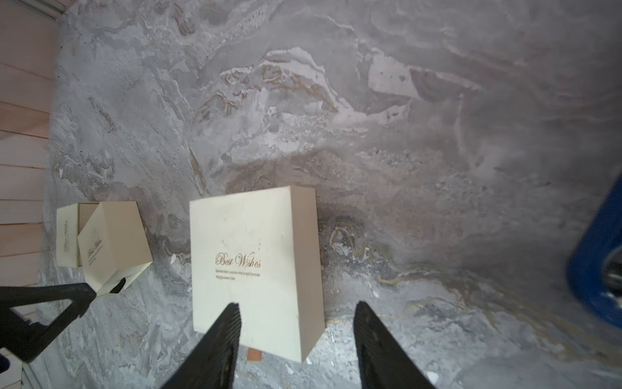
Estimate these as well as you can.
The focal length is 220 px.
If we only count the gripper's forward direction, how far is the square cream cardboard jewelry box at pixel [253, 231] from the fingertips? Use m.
Approximately 0.053 m.
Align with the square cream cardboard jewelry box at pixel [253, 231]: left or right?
Hmm, left.
